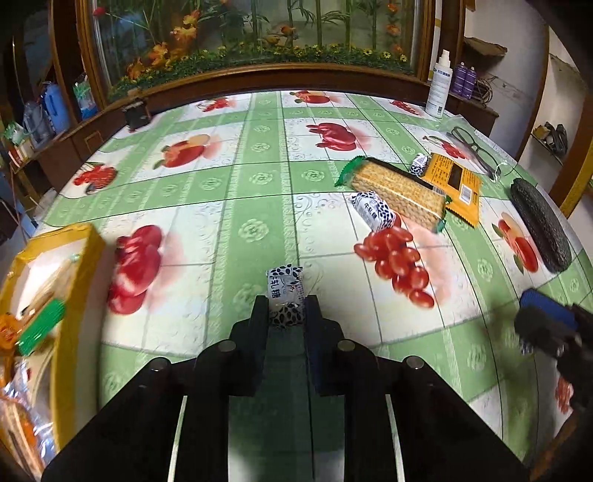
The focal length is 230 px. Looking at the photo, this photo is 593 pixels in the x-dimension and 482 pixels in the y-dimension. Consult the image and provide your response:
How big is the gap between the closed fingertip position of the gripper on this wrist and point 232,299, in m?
0.036

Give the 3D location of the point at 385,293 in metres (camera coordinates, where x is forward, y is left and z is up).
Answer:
(0.140, -0.067, -0.033)

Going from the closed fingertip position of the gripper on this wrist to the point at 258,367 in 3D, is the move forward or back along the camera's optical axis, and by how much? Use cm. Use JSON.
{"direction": "back", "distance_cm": 5.9}

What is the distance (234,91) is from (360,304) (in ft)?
3.738

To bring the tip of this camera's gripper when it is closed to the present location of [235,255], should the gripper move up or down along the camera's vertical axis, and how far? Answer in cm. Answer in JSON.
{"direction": "up", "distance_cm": 2.6}

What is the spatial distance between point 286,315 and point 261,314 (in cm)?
1.9

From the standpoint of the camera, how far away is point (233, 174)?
226mm

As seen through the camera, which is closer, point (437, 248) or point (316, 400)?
point (316, 400)

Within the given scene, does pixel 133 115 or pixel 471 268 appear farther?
pixel 133 115

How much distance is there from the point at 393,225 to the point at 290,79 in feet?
3.474

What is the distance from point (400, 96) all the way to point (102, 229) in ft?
4.533

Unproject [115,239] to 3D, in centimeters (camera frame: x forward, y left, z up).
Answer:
(17.8, 16.6, 0.3)

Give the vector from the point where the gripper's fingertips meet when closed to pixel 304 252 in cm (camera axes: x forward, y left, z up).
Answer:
(3.3, -1.4, 2.8)

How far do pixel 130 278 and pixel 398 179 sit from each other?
246mm

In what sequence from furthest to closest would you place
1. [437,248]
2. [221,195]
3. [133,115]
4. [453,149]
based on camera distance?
[133,115] → [453,149] → [221,195] → [437,248]

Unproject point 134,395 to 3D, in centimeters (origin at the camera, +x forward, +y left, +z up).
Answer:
(4.8, 4.7, -4.8)

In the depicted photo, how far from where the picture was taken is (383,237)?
0.168 metres

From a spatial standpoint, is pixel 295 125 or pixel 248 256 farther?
pixel 295 125

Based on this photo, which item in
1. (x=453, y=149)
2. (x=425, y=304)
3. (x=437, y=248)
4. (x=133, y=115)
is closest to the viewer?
(x=425, y=304)

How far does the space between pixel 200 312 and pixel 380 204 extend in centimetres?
15.2

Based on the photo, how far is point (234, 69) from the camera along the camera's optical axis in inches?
32.43

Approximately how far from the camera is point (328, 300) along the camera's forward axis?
13.9 cm

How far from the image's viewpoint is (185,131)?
31.8 cm

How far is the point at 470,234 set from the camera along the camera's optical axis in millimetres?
171

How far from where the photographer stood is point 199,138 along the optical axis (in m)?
0.293

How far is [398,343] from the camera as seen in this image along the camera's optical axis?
0.118 metres

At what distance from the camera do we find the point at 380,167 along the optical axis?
197 millimetres
